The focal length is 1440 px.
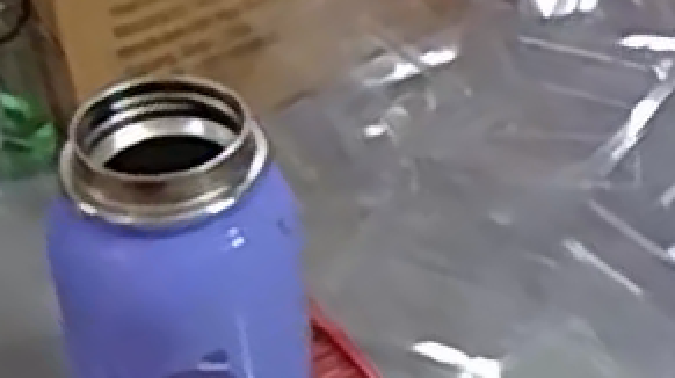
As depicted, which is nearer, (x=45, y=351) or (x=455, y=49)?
(x=45, y=351)

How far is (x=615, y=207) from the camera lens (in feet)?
1.844

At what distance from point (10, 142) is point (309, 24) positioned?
0.473 feet

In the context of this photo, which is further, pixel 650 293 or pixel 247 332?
pixel 650 293

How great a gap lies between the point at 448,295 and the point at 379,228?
0.044 m

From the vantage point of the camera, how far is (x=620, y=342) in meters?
0.536

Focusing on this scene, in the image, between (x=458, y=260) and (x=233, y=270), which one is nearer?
(x=233, y=270)

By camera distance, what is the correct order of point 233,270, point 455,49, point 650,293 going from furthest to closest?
point 455,49 → point 650,293 → point 233,270

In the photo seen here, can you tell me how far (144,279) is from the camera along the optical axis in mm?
417

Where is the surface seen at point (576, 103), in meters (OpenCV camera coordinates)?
(0.098, -0.035, 0.587)

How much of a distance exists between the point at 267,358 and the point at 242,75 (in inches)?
9.30

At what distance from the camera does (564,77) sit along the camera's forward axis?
1.953 ft

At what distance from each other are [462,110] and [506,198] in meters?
0.051

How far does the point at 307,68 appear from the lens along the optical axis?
658mm

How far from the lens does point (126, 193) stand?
41.0cm

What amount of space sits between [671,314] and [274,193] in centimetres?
18.6

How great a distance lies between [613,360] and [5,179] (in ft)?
0.931

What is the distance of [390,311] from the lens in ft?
1.847

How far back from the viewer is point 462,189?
0.591 meters

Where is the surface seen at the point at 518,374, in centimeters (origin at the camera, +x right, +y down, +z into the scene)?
(6.8, 7.0, 53.5)

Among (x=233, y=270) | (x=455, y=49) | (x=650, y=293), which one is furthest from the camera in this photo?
(x=455, y=49)

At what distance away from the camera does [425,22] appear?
665mm

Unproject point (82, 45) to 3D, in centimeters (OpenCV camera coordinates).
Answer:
(-10.6, -6.0, 61.0)
